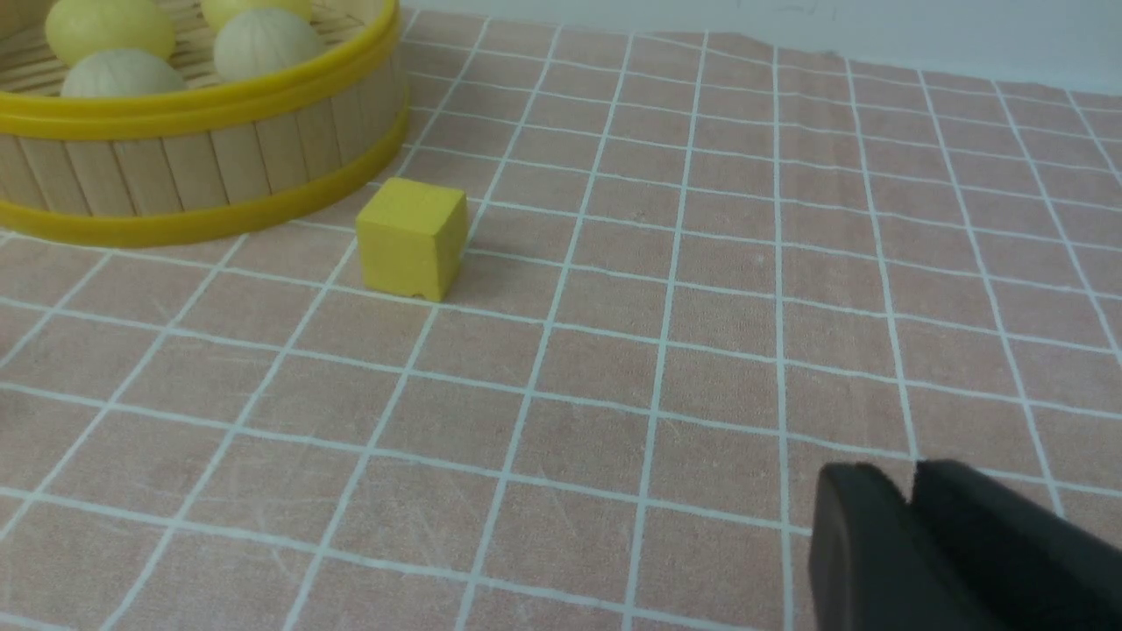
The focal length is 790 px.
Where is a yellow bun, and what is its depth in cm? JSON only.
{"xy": [91, 27], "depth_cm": 37.9}
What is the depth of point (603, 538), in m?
0.258
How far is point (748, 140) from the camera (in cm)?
45.4
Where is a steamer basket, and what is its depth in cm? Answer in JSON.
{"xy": [185, 167], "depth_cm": 33.1}
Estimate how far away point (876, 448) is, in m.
0.292
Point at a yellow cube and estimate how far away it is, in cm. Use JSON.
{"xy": [410, 224], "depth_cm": 31.4}
